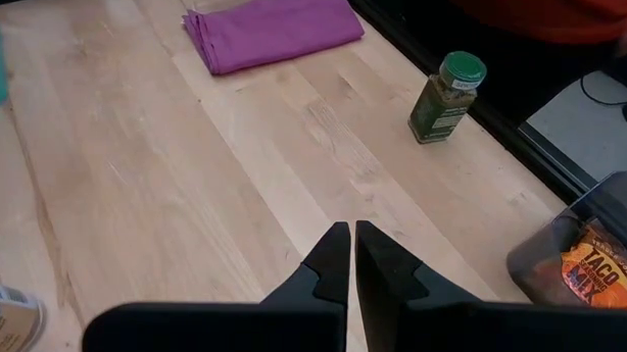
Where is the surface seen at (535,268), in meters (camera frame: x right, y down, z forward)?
(0.205, 0.086, 0.299)

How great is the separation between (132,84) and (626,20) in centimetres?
70.5

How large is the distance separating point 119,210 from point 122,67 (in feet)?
0.698

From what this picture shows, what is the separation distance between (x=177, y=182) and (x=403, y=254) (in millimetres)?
328

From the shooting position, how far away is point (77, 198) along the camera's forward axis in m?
0.339

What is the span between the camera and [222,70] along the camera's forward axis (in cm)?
43.4

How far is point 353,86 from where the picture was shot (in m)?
0.456

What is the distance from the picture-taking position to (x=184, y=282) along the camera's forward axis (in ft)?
1.004

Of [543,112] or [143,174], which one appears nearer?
[143,174]

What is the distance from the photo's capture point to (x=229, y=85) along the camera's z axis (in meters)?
0.437

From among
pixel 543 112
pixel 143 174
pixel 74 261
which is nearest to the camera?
pixel 74 261

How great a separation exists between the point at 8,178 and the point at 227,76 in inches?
10.33

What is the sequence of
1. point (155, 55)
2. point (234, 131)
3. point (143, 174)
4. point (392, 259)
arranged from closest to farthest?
point (392, 259), point (143, 174), point (234, 131), point (155, 55)

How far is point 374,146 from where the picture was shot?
1.331 feet

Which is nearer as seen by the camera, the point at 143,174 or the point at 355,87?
the point at 143,174

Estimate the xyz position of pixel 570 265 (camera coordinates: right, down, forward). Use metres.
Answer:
(0.255, 0.089, 0.320)

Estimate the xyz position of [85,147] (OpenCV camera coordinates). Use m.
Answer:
(-0.255, -0.032, 0.370)

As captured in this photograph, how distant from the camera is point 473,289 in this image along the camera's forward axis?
12.79 inches

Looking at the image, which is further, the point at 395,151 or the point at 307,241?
the point at 395,151

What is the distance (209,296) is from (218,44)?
32.5 cm

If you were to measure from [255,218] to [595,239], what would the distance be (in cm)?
35.1

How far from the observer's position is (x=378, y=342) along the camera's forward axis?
74 mm

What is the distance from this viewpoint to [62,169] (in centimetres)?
35.4
